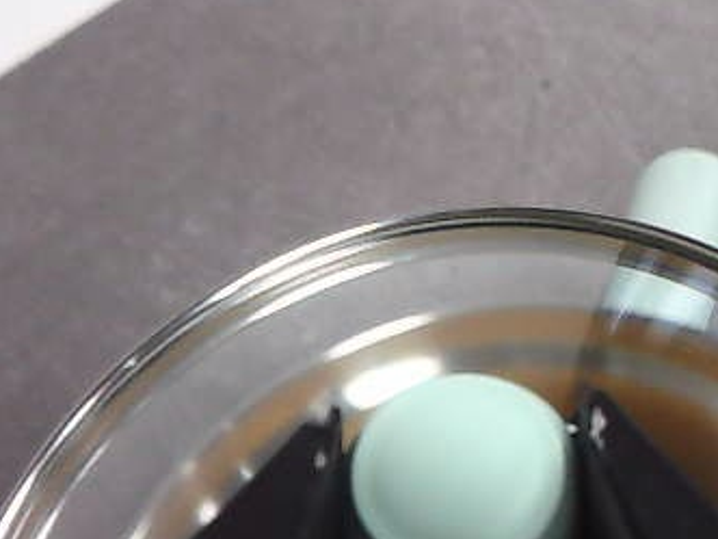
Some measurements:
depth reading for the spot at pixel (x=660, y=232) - 19.0 cm
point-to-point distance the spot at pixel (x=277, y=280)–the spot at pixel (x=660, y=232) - 7.6 cm
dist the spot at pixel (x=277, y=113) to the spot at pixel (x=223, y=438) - 35.5 cm
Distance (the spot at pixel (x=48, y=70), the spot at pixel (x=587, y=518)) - 55.3 cm
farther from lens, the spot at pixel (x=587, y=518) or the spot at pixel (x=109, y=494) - The spot at pixel (x=109, y=494)
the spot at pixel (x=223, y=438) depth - 18.7 cm
